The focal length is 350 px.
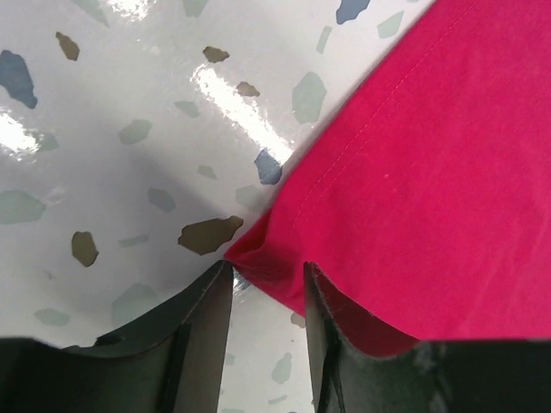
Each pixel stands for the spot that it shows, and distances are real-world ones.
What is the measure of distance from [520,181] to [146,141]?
0.678 feet

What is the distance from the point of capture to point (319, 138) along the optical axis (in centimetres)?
14.9

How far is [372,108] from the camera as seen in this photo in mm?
153

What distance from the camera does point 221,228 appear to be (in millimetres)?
145

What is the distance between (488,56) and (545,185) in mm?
100

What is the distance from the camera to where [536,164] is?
20.5 centimetres

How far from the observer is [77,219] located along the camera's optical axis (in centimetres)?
12.4

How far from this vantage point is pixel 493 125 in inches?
7.19

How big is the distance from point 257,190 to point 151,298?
61mm

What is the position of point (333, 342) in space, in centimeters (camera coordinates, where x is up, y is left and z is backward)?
(-2.8, -1.2, -7.2)

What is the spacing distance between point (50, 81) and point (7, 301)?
77 mm

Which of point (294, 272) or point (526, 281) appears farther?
point (526, 281)

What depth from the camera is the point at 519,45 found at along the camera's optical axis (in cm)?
17.3

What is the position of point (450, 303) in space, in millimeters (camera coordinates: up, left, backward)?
(-60, -108, -213)

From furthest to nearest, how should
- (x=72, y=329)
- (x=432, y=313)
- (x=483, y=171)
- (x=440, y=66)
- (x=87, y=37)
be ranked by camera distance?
1. (x=432, y=313)
2. (x=483, y=171)
3. (x=440, y=66)
4. (x=72, y=329)
5. (x=87, y=37)

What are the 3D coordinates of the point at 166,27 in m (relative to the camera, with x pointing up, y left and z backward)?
(0.058, 0.036, -0.116)

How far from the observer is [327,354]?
0.074m

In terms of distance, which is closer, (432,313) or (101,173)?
(101,173)

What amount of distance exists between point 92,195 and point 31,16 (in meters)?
0.055

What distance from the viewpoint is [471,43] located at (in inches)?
6.35

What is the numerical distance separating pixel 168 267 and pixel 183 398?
0.234ft

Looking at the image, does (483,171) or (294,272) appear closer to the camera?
(294,272)

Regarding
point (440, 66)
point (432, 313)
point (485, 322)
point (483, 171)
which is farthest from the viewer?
point (485, 322)
